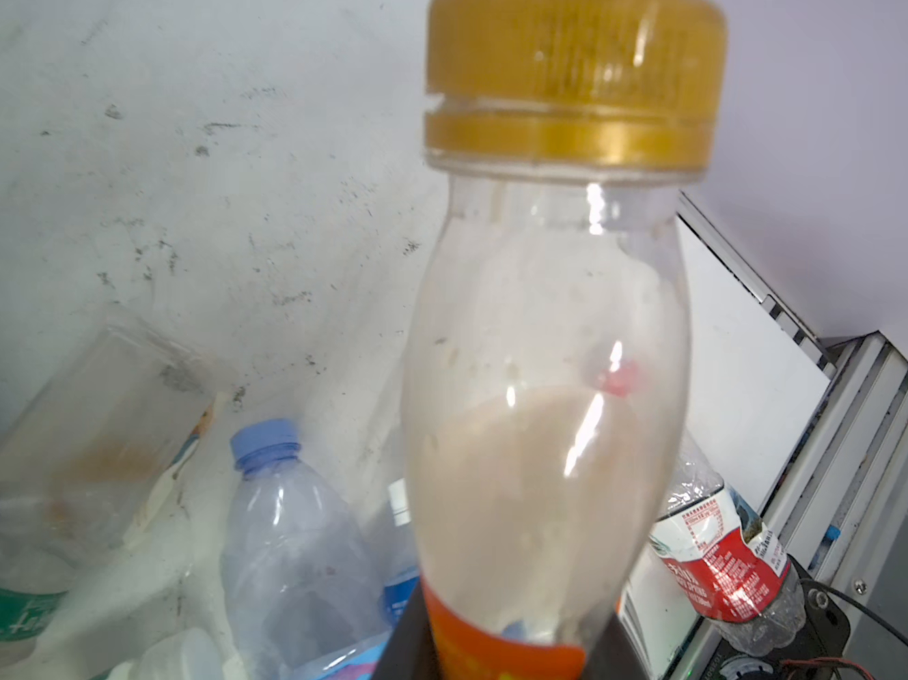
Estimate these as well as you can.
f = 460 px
Operator: With the orange-capped bottle @ [575, 69] as the goal, is the required motion of the red-and-white label @ [730, 573] to the left or to the right in the image? Answer in JSON.
Robot: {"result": "left"}
Operator: Is the red-and-white label @ [730, 573] too wide to be grasped by fingers that can open only to 30 mm? Answer in JSON.
Robot: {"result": true}
Operator: Tell me whether the orange-capped bottle @ [575, 69] needs to go down or up in the image to reach the red-and-white label @ [730, 573]. Answer in JSON.
Robot: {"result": "down"}
Operator: hey, quick one: if someone slid the red-and-white label @ [730, 573] over to the orange-capped bottle @ [575, 69], would it be getting closer to the camera or farther from it? Answer in JSON.
Robot: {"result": "closer"}
